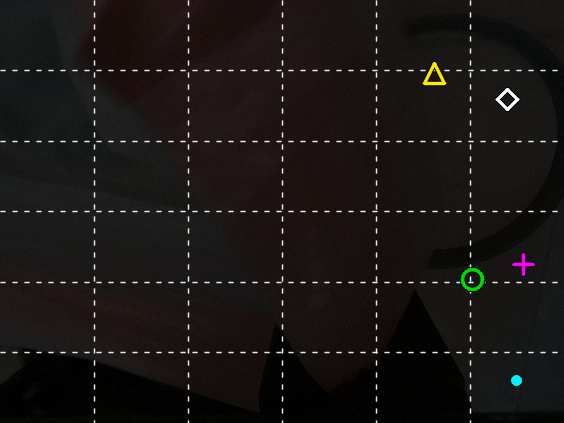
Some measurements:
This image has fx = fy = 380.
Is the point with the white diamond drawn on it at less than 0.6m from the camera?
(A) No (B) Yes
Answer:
B
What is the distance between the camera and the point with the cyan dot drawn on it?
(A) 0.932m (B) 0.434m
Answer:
B
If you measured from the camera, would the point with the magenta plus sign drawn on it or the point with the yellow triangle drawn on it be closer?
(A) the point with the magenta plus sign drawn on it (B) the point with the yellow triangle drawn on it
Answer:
B
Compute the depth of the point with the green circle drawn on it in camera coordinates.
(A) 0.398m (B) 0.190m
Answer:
A
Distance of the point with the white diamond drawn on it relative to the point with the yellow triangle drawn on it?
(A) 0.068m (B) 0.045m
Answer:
A
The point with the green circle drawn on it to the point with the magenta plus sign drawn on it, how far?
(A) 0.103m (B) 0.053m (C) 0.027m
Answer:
B
